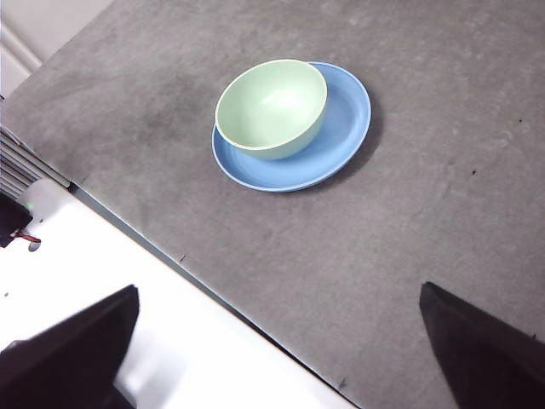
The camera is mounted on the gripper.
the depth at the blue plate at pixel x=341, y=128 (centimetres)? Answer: 46.2 centimetres
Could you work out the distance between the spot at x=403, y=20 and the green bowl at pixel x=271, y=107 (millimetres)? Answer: 223 millimetres
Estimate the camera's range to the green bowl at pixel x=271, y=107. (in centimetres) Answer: 49.9 centimetres
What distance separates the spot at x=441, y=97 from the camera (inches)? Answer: 17.8 inches
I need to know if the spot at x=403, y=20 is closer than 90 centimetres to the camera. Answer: Yes
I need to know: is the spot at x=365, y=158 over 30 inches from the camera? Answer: No
